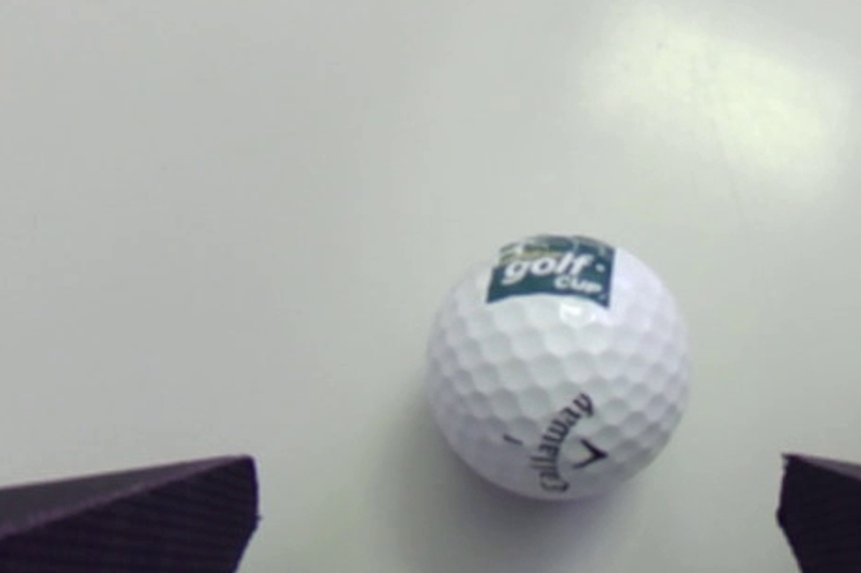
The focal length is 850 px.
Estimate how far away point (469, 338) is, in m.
0.125
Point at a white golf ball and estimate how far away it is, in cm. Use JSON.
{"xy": [561, 344], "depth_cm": 12.0}
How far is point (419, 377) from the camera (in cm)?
16.0
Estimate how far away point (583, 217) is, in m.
0.172
